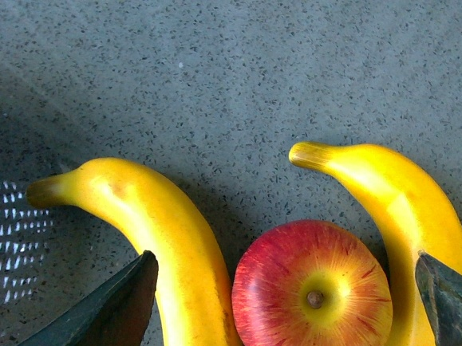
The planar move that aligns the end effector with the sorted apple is 1 cm to the right and 3 cm down.
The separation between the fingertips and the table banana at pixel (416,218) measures 10 cm.
